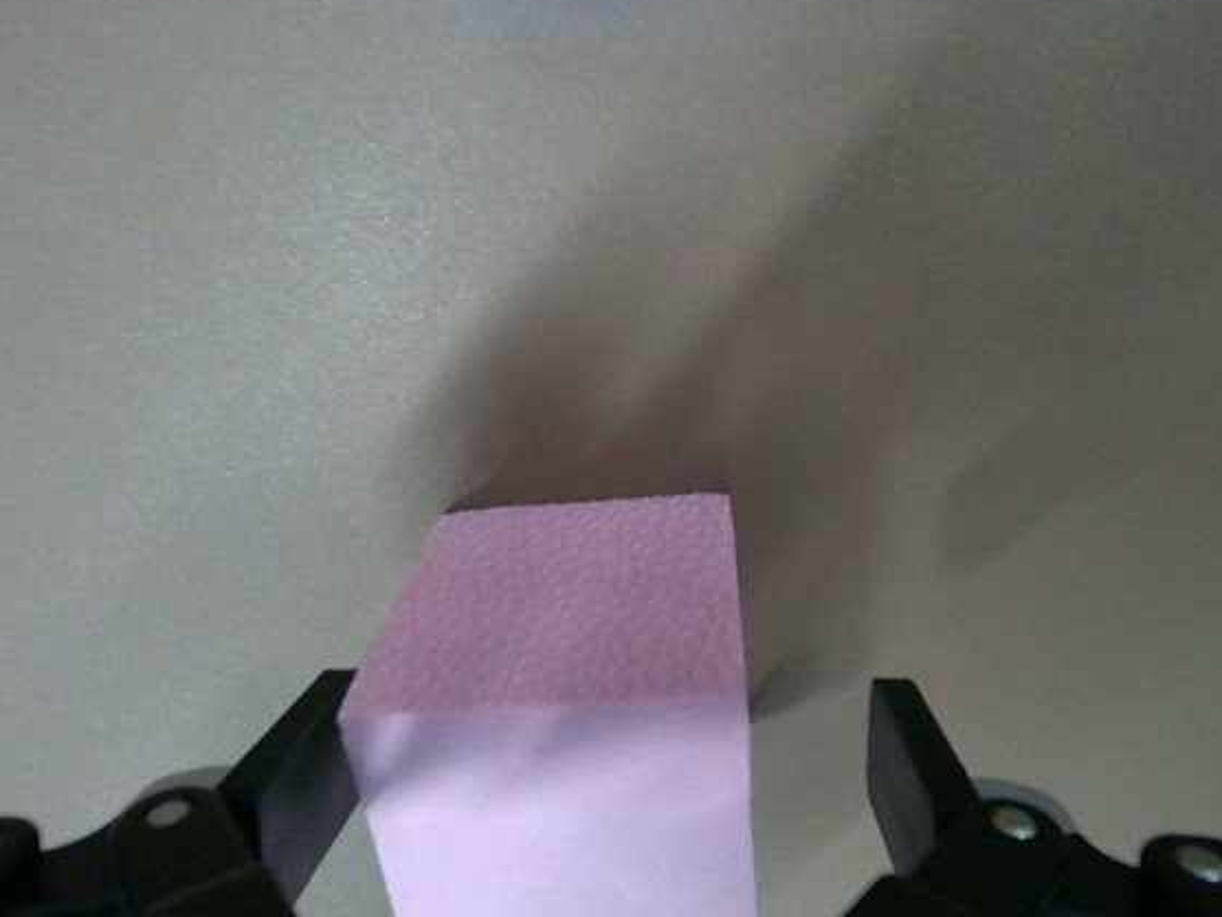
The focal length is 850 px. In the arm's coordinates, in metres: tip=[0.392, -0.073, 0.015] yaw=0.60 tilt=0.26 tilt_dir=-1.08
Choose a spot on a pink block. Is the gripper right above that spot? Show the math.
Pink block: pixel (546, 717)
Spot straight below the gripper: (619, 721)
Error right in the image ≈ -0.006 m
Error up in the image ≈ 0.031 m
Image right, in the arm's axes = (cos(yaw), sin(yaw)) = (cos(0.60), sin(0.60)) = (0.825, 0.565)
Image up, in the arm's axes = (-sin(yaw), cos(yaw)) = (-0.565, 0.825)
Move = error right × image right + error up × image up = -0.006 × (0.825, 0.565) + 0.031 × (-0.565, 0.825) = (-0.022, 0.022) m
Goal = tip + move = (0.392, -0.073) + (-0.022, 0.022) = (0.370, -0.051) m
Distance to move = √((-0.022)² + 0.022²) = 0.031 m
Lined up (within 0.02 m)? 0.031 ≥ 0.02, so no
